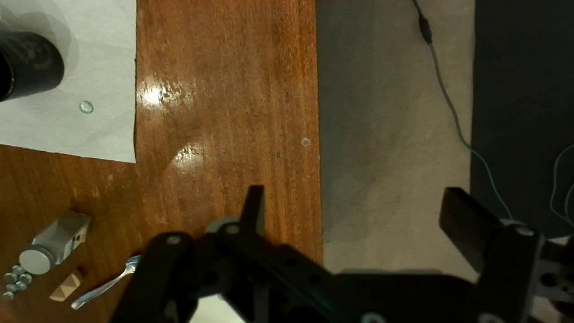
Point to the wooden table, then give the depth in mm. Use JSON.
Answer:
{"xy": [233, 116], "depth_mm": 500}

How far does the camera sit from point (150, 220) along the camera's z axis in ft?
1.856

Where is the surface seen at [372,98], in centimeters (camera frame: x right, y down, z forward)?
(31.9, -24.6, 126.2)

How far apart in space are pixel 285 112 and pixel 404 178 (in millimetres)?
1011

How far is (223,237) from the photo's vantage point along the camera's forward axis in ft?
0.364

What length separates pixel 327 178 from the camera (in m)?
1.378

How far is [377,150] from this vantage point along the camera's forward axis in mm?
1331

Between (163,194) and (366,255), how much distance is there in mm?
1197

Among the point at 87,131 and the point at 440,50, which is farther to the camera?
the point at 440,50

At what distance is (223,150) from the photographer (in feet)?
1.711

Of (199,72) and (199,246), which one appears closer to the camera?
(199,246)

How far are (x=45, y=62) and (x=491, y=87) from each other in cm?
137.0

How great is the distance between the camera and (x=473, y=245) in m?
0.133

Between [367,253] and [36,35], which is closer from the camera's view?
[36,35]

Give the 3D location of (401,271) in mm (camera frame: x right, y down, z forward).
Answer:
(533, 518, 1568)

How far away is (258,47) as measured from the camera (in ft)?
1.521

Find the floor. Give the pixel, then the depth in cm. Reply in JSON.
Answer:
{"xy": [394, 147], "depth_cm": 132.8}

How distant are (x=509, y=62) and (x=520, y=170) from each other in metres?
0.457

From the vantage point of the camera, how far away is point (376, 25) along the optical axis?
3.870 ft
